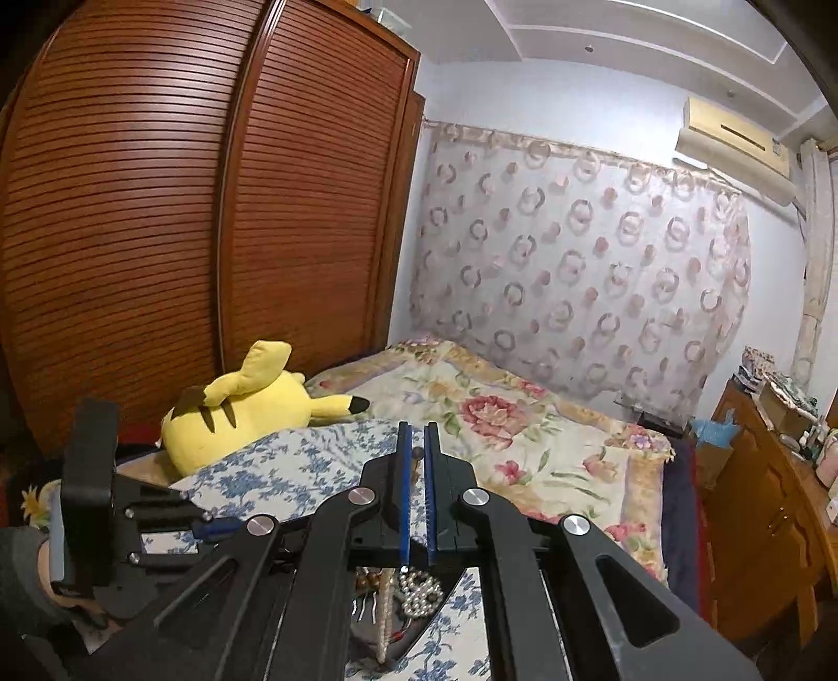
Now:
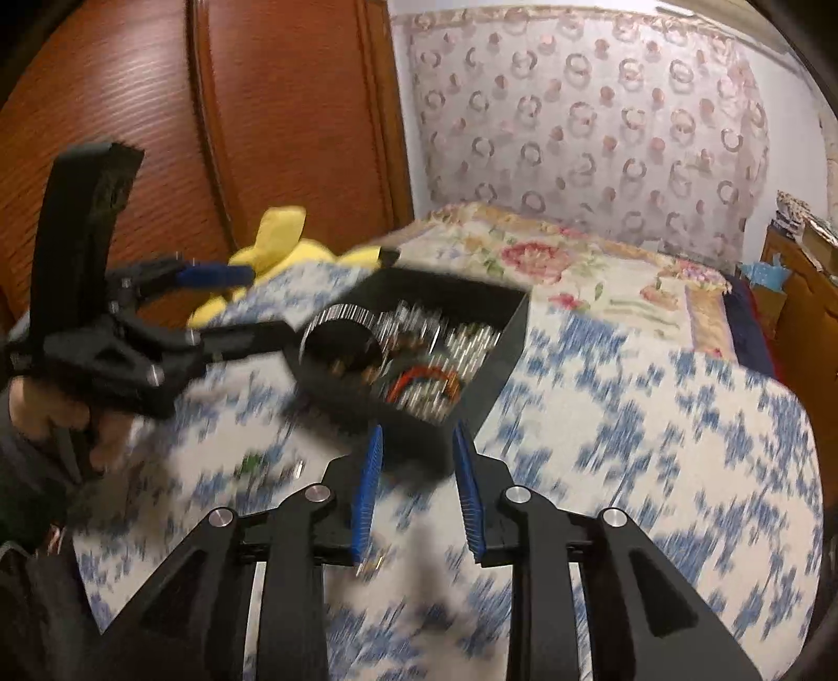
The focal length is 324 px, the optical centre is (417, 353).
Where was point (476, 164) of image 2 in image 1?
[460, 290]
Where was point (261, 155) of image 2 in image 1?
[263, 258]
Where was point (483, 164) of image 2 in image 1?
[466, 293]
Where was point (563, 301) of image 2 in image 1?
[508, 471]
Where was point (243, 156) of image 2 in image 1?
[247, 256]
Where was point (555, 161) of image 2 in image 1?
[535, 304]
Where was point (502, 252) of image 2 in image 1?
[463, 404]
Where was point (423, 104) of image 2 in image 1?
[426, 218]
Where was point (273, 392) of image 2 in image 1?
hidden
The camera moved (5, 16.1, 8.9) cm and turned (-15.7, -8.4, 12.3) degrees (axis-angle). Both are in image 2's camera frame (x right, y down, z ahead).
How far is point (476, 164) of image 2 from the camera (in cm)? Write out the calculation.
In image 1: (460, 290)
Lens distortion: too large to triangulate
Depth ≈ 185.1 cm
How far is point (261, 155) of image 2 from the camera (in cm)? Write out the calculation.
In image 1: (263, 258)
Lens distortion: too large to triangulate
Depth ≈ 74.7 cm
